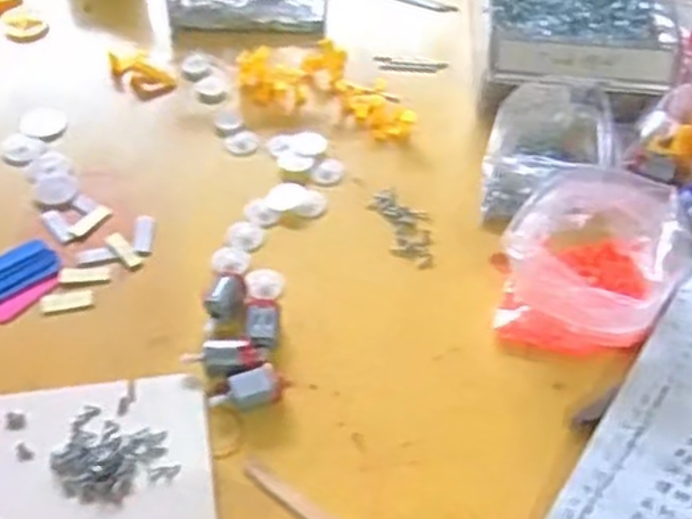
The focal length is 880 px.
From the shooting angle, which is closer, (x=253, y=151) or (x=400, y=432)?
(x=400, y=432)

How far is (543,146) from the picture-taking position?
23.03 inches

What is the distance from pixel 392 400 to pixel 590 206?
16.2cm

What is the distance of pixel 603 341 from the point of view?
0.474 m

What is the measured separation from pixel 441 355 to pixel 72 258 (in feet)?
0.722

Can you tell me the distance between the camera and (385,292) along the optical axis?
508 mm

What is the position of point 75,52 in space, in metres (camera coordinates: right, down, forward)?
(-0.201, -0.152, 0.651)

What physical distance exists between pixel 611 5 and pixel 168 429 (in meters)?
0.434

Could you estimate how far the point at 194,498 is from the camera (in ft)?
1.353

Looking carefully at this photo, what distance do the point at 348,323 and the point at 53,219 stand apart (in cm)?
19.2

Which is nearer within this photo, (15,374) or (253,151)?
(15,374)

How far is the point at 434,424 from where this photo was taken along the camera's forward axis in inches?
17.82

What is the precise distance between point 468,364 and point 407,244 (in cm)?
9.0

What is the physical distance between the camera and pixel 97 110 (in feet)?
1.989

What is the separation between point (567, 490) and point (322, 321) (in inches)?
6.23

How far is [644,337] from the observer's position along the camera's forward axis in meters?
0.476

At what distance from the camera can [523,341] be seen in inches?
18.98

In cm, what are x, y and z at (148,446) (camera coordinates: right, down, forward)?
(-9.8, 9.4, 42.6)

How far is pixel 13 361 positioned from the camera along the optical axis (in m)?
0.469

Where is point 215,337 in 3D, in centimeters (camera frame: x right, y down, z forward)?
(-7.1, 4.3, 47.1)
